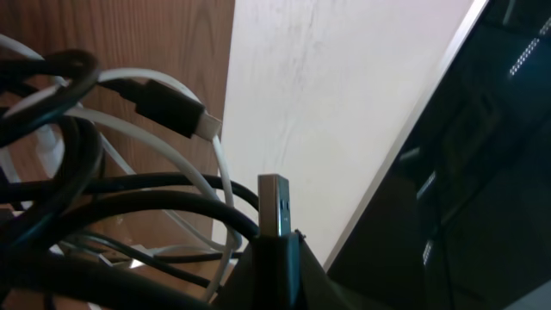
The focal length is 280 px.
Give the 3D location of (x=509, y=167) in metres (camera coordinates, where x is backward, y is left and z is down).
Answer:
(-1.138, -0.952, 0.050)

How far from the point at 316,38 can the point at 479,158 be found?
1.06 meters

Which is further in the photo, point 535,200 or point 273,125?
point 535,200

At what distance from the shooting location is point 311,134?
0.58m

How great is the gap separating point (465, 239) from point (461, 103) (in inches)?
28.12

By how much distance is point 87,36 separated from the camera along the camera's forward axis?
0.26m

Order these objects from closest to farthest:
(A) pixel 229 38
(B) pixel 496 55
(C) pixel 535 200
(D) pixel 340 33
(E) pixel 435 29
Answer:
(E) pixel 435 29
(D) pixel 340 33
(A) pixel 229 38
(B) pixel 496 55
(C) pixel 535 200

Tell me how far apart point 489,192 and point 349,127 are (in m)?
1.06

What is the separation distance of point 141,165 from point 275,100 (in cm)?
27.9

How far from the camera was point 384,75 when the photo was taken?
18.51 inches

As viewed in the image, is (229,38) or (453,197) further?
(453,197)

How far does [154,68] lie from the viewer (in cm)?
35.7

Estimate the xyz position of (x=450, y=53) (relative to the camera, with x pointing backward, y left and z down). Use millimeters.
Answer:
(-427, -267, -156)

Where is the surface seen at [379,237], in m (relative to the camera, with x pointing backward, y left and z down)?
(-1.522, -0.554, 0.447)

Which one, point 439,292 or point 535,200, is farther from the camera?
point 439,292

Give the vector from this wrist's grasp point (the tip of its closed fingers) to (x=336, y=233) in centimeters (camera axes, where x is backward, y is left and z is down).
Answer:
(-61.7, -15.0, 16.6)

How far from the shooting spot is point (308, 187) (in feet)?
2.16

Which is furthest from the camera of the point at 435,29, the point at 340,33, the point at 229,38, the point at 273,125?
the point at 273,125

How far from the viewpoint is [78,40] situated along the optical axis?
25.1 cm

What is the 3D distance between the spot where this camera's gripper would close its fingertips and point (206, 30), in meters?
0.42

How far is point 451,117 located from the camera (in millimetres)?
1124

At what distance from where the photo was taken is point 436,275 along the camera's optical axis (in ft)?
5.06

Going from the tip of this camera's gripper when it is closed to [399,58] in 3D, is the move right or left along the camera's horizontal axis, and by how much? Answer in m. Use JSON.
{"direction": "right", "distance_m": 0.198}

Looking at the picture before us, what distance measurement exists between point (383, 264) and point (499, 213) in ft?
2.09

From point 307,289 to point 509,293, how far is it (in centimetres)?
192.8

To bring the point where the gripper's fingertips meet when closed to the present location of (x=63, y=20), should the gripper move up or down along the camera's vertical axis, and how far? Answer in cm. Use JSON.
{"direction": "up", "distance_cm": 14.7}

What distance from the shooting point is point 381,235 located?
4.967 ft
